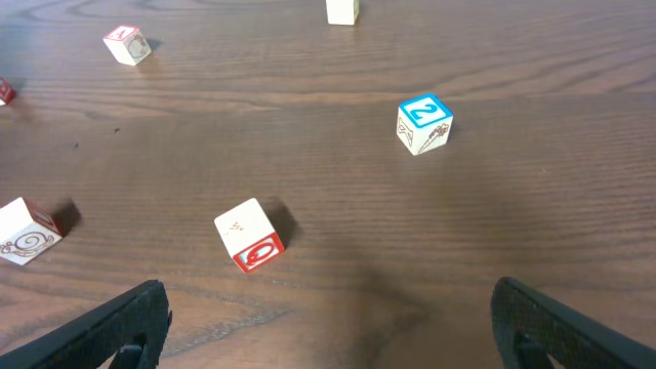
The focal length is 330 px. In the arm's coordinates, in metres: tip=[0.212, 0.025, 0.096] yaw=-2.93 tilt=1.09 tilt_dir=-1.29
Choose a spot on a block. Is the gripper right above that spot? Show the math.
Block: at (249, 236)
Going straight down, the gripper lands at: (350, 367)
Error right in the picture ≈ -0.057 m
Error up in the picture ≈ 0.068 m
Picture right, in the arm's axes = (cos(yaw), sin(yaw)) = (cos(-2.93), sin(-2.93)) = (-0.978, -0.210)
Picture up, in the arm's axes = (-sin(yaw), cos(yaw)) = (0.210, -0.978)
Move = error right · picture right + error up · picture up = -0.057 · (-0.978, -0.210) + 0.068 · (0.210, -0.978) = (0.070, -0.055) m
Goal = tip + move = (0.212, 0.025) + (0.070, -0.055) = (0.282, -0.030) m
Distance to move = √(0.070² + (-0.055)²) = 0.089 m
Lined up (within 0.02 m)? 0.089 ≥ 0.02, so no
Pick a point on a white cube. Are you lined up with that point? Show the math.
White cube: at (424, 119)
Going straight down, the gripper lands at: (350, 367)
Error right in the picture ≈ 0.062 m
Error up in the picture ≈ 0.151 m
Picture right, in the arm's axes = (cos(yaw), sin(yaw)) = (cos(-2.93), sin(-2.93)) = (-0.978, -0.210)
Picture up, in the arm's axes = (-sin(yaw), cos(yaw)) = (0.210, -0.978)
Move = error right · picture right + error up · picture up = 0.062 · (-0.978, -0.210) + 0.151 · (0.210, -0.978) = (-0.029, -0.161) m
Goal = tip + move = (0.212, 0.025) + (-0.029, -0.161) = (0.183, -0.136) m
Distance to move = √((-0.029)² + (-0.161)²) = 0.164 m
Lined up (within 0.02 m)? 0.164 ≥ 0.02, so no
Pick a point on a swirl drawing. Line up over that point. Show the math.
Swirl drawing: at (33, 242)
Going straight down, the gripper lands at: (350, 367)
Error right in the picture ≈ -0.221 m
Error up in the picture ≈ 0.078 m
Picture right, in the arm's axes = (cos(yaw), sin(yaw)) = (cos(-2.93), sin(-2.93)) = (-0.978, -0.210)
Picture up, in the arm's axes = (-sin(yaw), cos(yaw)) = (0.210, -0.978)
Move = error right · picture right + error up · picture up = -0.221 · (-0.978, -0.210) + 0.078 · (0.210, -0.978) = (0.233, -0.030) m
Goal = tip + move = (0.212, 0.025) + (0.233, -0.030) = (0.445, -0.005) m
Distance to move = √(0.233² + (-0.030)²) = 0.235 m
Already lined up (within 0.02 m)? 0.235 ≥ 0.02, so no
